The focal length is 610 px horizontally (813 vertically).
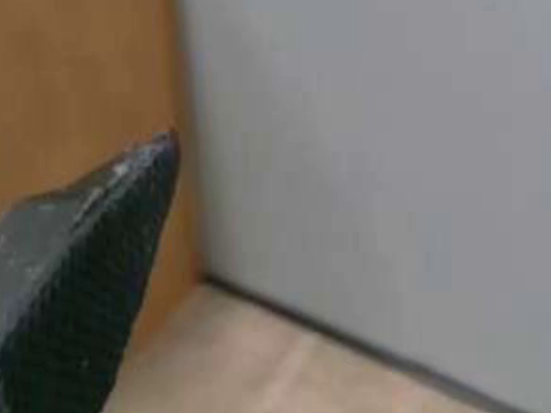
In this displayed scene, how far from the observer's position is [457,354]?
2.324 ft

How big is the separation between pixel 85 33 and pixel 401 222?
374 millimetres

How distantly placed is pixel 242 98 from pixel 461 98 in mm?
292

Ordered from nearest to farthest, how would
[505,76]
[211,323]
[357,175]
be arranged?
[505,76]
[357,175]
[211,323]

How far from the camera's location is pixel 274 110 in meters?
0.746

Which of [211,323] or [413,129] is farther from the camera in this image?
[211,323]

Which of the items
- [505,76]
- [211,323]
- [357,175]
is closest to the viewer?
[505,76]

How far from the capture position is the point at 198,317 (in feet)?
2.937

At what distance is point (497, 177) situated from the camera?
588mm

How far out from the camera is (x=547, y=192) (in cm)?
56.0

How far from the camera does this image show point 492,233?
0.617 metres

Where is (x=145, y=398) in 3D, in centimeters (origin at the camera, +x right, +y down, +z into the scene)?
(-15.2, 17.4, 80.1)

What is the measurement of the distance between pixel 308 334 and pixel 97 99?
35.0 centimetres

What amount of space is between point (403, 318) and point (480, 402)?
118mm

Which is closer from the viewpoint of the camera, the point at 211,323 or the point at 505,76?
the point at 505,76

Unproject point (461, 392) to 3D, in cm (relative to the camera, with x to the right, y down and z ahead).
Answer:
(22.5, 17.0, 72.9)

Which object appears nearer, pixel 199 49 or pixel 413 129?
pixel 413 129

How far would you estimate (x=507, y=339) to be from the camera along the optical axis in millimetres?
654

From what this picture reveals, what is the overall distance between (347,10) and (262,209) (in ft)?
0.871

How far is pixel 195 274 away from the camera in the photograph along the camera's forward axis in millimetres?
942

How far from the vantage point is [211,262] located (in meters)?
0.930

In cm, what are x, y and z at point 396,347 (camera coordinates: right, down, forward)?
(15.2, 13.3, 76.5)

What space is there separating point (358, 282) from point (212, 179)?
0.762 ft
